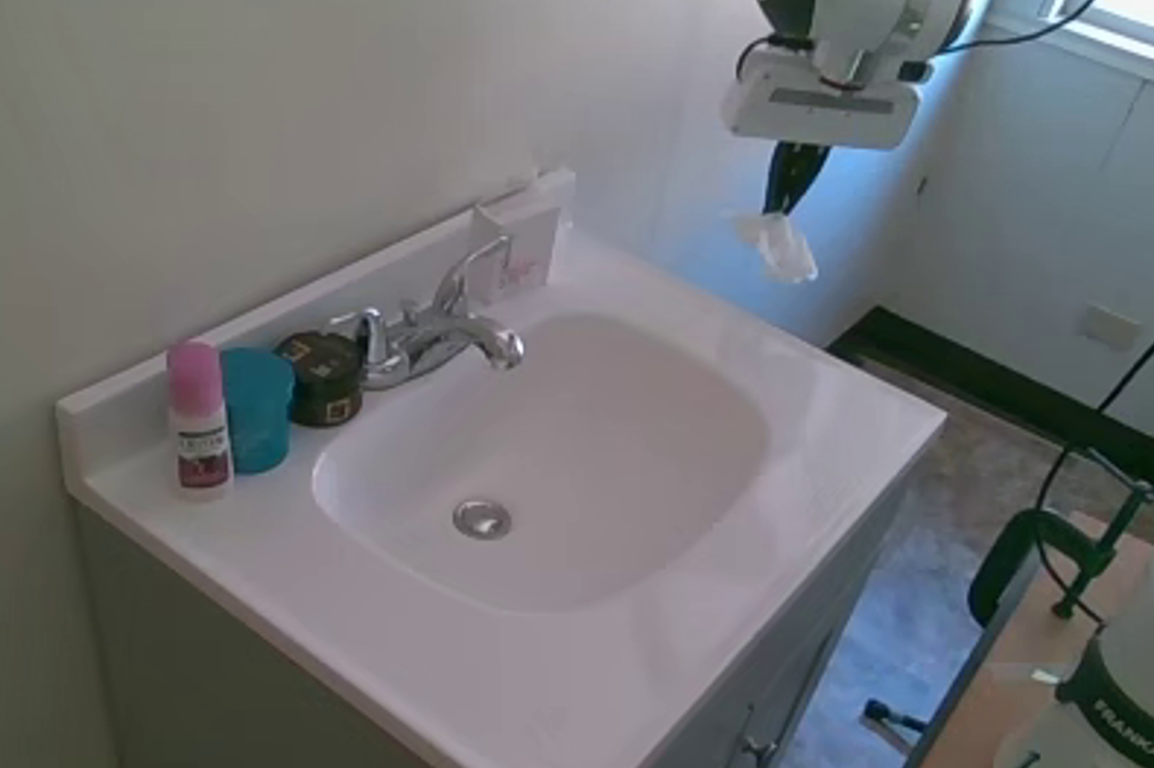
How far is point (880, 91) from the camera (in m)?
1.095
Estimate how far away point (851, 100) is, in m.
1.109
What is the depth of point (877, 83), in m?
1.088
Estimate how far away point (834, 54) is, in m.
1.045
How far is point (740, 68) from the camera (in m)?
1.067
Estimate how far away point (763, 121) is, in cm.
109.8
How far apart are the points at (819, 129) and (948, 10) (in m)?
0.205
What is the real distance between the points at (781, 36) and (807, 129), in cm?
18.0
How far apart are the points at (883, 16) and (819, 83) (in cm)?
15.3
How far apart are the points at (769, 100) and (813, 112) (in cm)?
5.0
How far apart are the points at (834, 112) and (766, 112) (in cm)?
7.2
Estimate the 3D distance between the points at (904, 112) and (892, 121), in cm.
1.3
